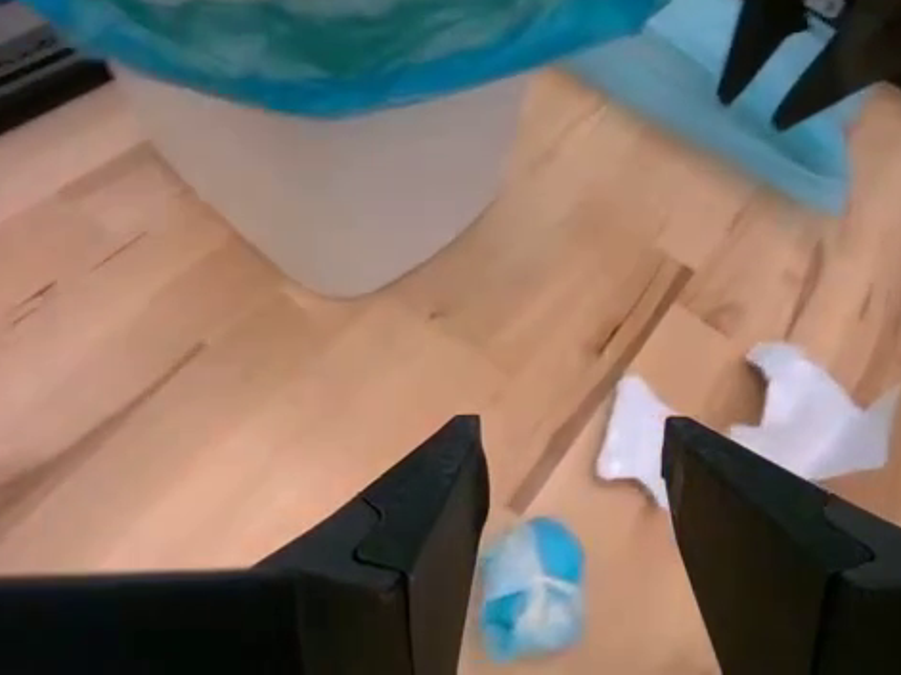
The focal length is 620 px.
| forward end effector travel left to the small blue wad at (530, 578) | 4.3 in |
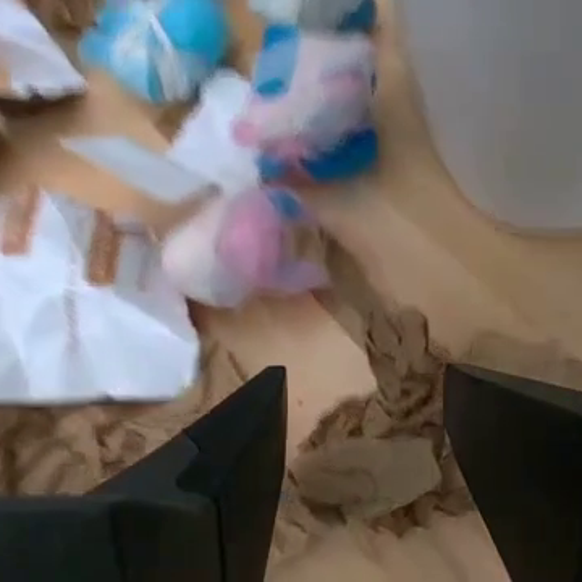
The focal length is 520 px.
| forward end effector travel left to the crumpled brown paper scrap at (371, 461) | 1.1 in |
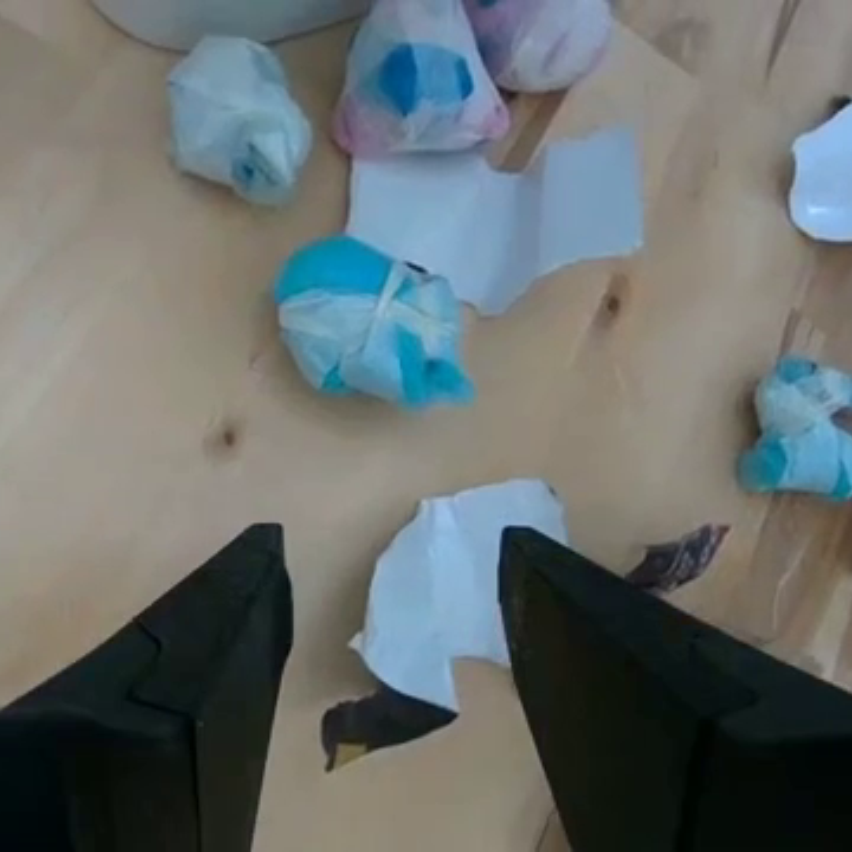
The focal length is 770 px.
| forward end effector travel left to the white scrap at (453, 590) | 3.9 in |
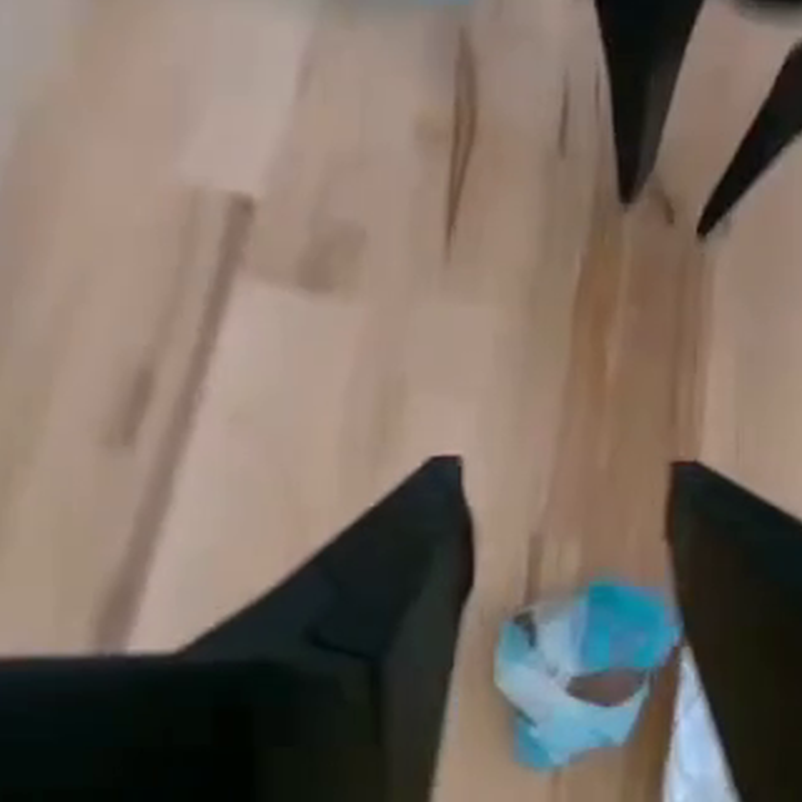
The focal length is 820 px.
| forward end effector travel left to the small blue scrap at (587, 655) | 3.7 in |
